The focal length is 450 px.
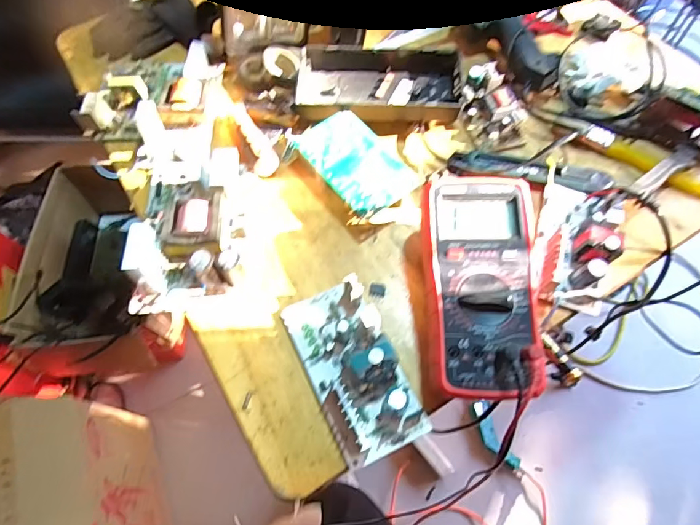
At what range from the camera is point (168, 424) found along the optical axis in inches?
35.76

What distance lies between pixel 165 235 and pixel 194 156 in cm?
13.0

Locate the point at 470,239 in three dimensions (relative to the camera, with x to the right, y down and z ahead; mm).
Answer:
(100, -19, 371)

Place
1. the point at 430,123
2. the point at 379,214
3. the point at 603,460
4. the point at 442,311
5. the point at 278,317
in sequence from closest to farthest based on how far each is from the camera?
the point at 442,311 < the point at 278,317 < the point at 379,214 < the point at 430,123 < the point at 603,460

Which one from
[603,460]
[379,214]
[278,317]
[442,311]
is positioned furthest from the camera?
[603,460]

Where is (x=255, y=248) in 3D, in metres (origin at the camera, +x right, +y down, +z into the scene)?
(-0.091, -0.013, 0.432)

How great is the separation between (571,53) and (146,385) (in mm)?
937

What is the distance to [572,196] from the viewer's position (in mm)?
448

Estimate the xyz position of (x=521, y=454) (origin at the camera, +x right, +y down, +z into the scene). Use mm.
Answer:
(323, 362, 840)

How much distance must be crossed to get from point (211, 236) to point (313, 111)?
19.5 cm

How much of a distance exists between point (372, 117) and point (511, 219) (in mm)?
213

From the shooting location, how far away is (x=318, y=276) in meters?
0.42

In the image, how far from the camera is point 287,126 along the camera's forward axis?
0.50m

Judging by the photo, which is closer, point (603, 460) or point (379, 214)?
point (379, 214)

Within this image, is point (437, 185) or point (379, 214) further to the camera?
point (379, 214)

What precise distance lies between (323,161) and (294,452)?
274 mm

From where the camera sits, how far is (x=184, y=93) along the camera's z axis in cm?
48.5

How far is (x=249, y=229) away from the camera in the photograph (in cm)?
43.8

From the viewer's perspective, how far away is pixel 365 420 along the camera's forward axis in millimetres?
359

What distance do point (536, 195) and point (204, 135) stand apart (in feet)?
1.20

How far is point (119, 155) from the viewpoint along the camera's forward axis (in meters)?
0.49

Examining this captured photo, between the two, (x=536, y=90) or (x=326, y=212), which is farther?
(x=536, y=90)

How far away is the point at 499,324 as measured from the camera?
354 mm
